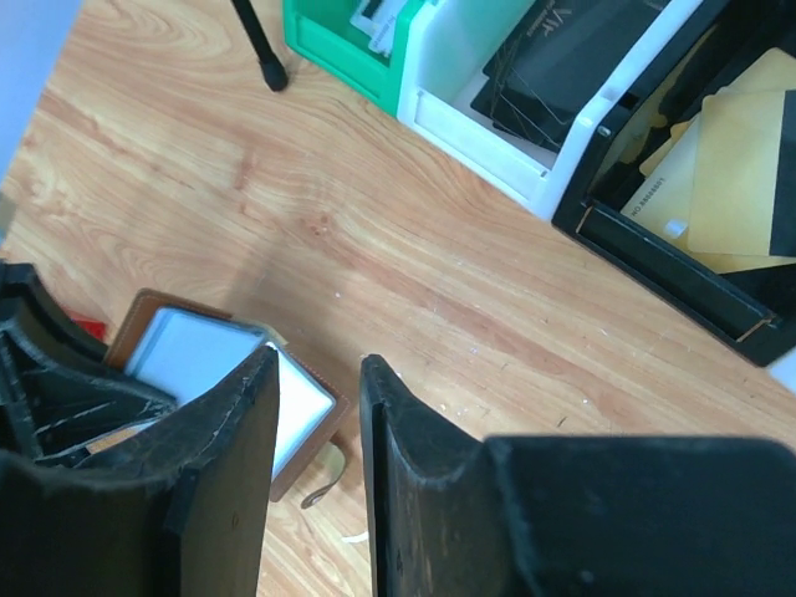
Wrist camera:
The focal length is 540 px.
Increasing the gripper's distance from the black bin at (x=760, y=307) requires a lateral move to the left.
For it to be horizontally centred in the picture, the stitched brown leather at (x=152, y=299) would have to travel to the right.
